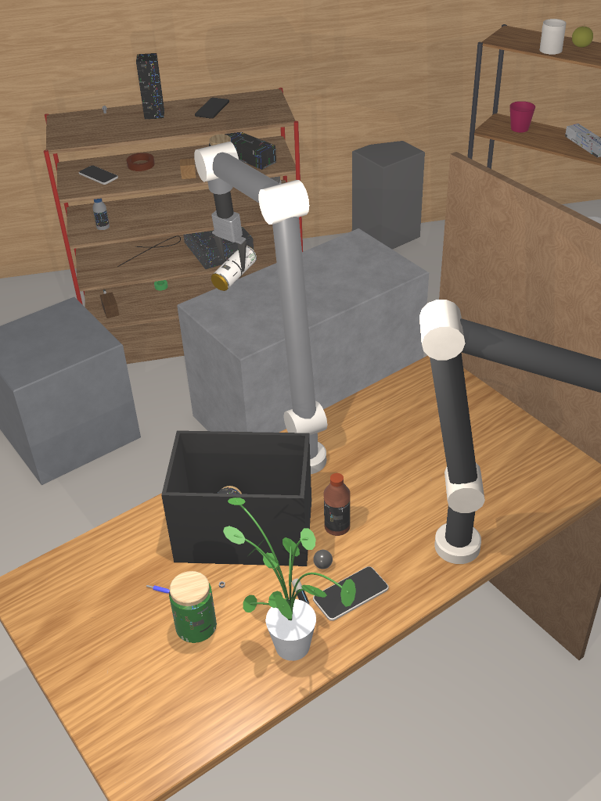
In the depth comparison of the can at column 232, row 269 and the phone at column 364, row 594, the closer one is the phone.
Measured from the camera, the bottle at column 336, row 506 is two hundred ten centimetres away.
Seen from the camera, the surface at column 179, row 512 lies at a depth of two hundred one centimetres.
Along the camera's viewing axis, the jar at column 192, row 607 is one hundred eighty-eight centimetres out.
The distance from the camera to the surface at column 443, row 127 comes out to four hundred thirty-four centimetres.
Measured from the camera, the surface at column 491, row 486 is two hundred twenty-seven centimetres away.
